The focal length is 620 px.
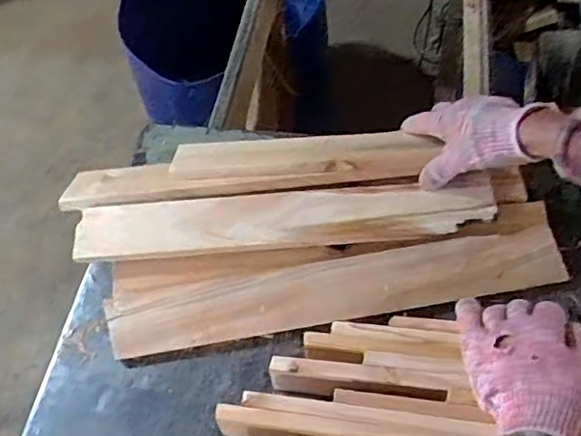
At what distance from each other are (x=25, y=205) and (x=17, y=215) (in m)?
0.033

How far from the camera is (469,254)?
0.692 m

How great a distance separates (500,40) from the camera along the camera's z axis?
1694mm

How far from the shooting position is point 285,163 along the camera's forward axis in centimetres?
73.8

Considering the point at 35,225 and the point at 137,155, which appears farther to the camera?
the point at 35,225

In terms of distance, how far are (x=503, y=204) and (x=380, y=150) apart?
0.153 metres

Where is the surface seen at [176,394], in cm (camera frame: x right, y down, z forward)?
(-12.3, 19.0, 67.0)

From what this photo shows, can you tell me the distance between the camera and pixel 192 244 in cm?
70.0

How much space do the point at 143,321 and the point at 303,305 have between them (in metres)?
0.177

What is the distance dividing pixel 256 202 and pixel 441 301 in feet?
0.779

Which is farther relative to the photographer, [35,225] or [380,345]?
[35,225]

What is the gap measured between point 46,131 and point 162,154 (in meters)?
1.339

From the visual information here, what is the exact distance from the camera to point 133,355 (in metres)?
0.680

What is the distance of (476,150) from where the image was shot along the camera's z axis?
25.49 inches

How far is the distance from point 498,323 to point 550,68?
0.603m

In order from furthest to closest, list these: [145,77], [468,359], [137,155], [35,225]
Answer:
[35,225] > [145,77] > [137,155] > [468,359]

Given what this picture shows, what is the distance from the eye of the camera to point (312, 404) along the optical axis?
580 mm

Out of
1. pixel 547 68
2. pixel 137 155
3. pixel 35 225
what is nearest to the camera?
pixel 137 155

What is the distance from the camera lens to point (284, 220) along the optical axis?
0.706 metres

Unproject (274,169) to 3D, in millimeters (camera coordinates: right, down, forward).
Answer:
(-19, -58, 737)

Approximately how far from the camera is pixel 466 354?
575 millimetres

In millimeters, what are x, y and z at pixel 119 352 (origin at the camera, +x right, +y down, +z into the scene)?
(-187, 147, 679)

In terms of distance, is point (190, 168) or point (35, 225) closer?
point (190, 168)
